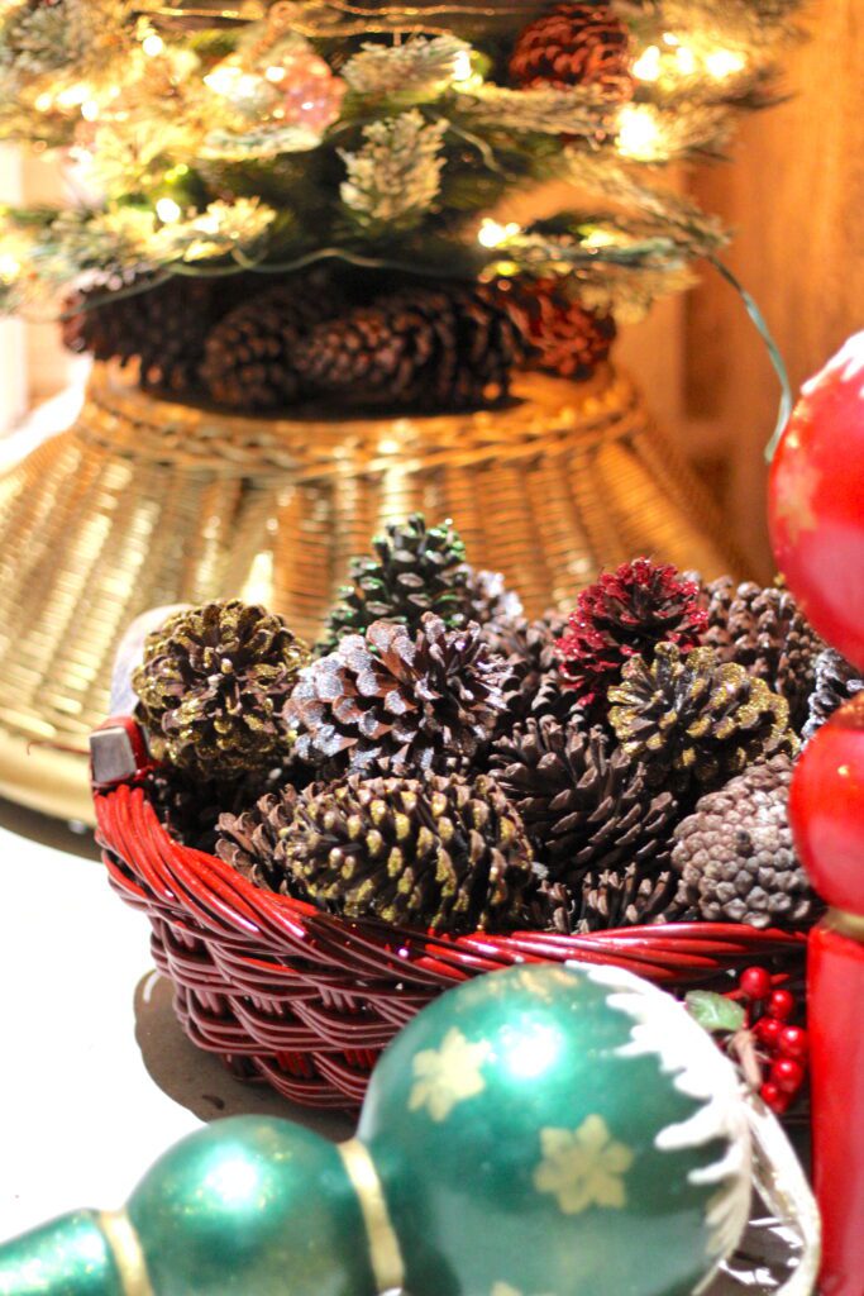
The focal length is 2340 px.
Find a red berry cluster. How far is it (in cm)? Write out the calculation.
Position in the image: (774, 1038)
Edges: (758, 967), (788, 1109)
Size in the image = √((788 - 758)² + (1109 - 967)²) = 145 px
Actual size ≈ 4.9 cm
Depth = focal length · actual size / size in the image = 2340 · 4.9 / 145 = 79.1 cm
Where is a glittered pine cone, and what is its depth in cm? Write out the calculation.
Position in the image: (411, 853)
Edges: (283, 834), (530, 866)
Size in the image = √((530 - 283)² + (866 - 834)²) = 249 px
Actual size ≈ 8.5 cm
Depth = focal length · actual size / size in the image = 2340 · 8.5 / 249 = 79.9 cm
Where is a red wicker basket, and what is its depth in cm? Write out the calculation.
Position in the image: (337, 966)
Edges: (156, 946), (798, 966)
Size in the image = √((798 - 156)² + (966 - 946)²) = 642 px
Actual size ≈ 22.6 cm
Depth = focal length · actual size / size in the image = 2340 · 22.6 / 642 = 82.4 cm
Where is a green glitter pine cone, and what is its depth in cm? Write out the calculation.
Position in the image: (220, 687)
Edges: (201, 773), (238, 601)
Size in the image = √((238 - 201)² + (773 - 601)²) = 176 px
Actual size ≈ 6.7 cm
Depth = focal length · actual size / size in the image = 2340 · 6.7 / 176 = 89.1 cm
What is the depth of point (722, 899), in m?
0.80
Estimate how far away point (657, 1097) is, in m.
0.71
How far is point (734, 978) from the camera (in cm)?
80.4
